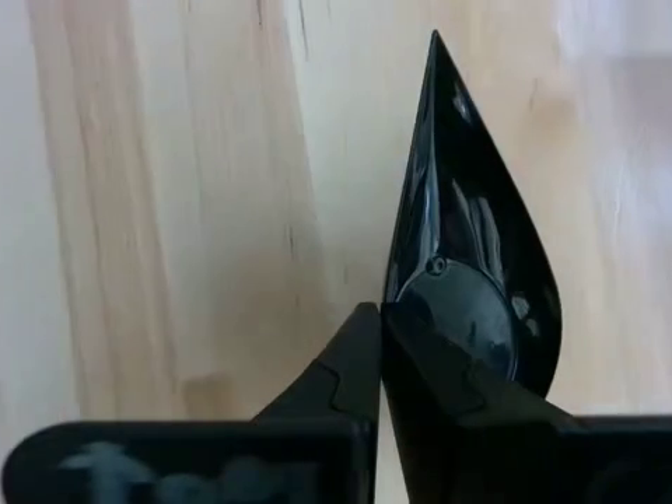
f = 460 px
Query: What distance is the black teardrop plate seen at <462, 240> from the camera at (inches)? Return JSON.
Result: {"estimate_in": 4}
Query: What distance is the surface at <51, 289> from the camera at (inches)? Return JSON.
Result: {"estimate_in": 5}
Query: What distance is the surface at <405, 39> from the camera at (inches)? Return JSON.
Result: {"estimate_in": 6}
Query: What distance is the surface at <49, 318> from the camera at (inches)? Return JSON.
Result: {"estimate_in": 5}
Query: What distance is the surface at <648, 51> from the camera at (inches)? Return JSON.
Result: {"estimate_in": 6}
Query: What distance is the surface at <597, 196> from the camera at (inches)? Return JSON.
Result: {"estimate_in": 6}
